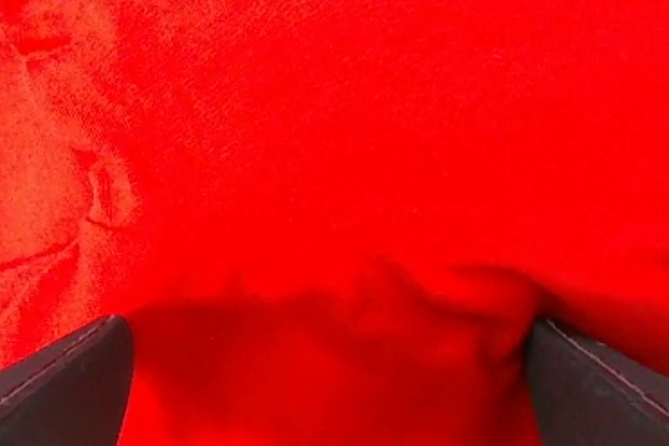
How far must the arm move sideways so the gripper is aligned with the red cloth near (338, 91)?

right 0.2 inches

Please tell me the depth of the red cloth as seen from the camera.

6.0 inches

